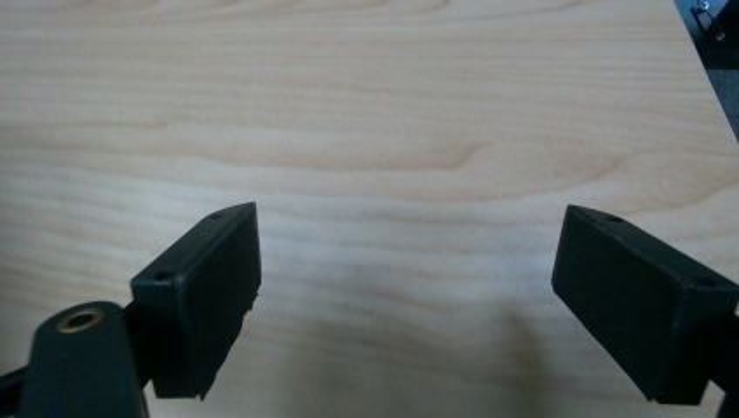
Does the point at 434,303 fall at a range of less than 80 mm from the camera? nope
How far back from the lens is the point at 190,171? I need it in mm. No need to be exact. 151 mm
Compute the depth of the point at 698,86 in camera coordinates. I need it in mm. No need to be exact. 154 mm
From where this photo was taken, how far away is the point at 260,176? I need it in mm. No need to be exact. 147 mm
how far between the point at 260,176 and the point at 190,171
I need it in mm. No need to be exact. 30 mm
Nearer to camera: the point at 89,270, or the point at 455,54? the point at 89,270
